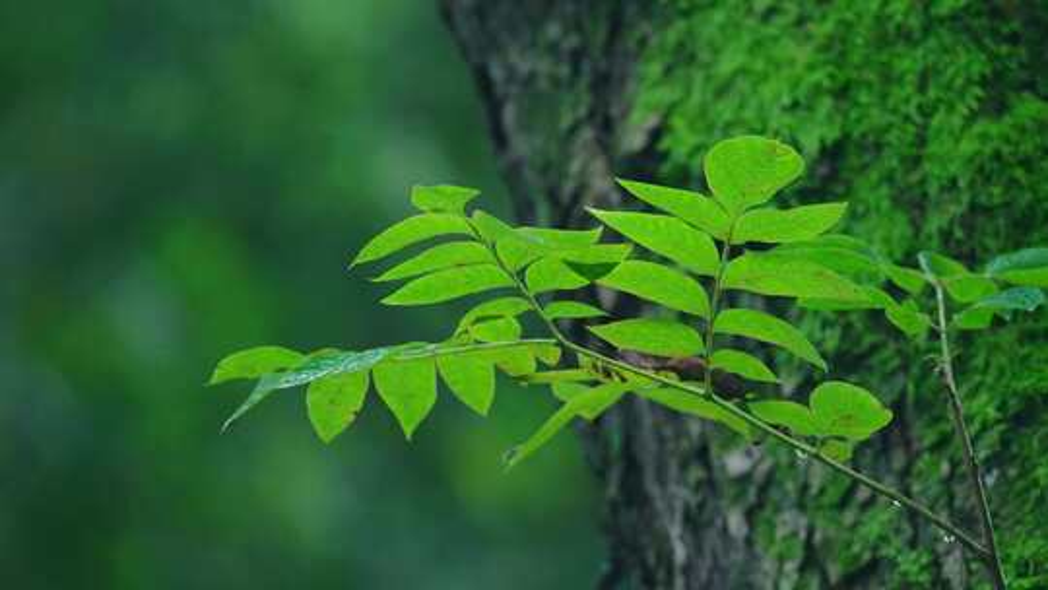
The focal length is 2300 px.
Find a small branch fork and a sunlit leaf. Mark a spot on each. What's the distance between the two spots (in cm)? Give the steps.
Small branch fork: pixel (750, 416), depth ≈ 75.3 cm
Sunlit leaf: pixel (788, 278), depth ≈ 74.3 cm
Difference in the image plane ≈ 4.7 cm
Depth difference = 75.3 - 74.3 = 1.0 cm
Distance = √(difference in the image plane² + depth difference²) = √(4.7² + 1.0²) = 4.8 cm
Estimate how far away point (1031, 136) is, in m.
0.993
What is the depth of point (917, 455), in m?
0.947
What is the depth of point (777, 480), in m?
0.999
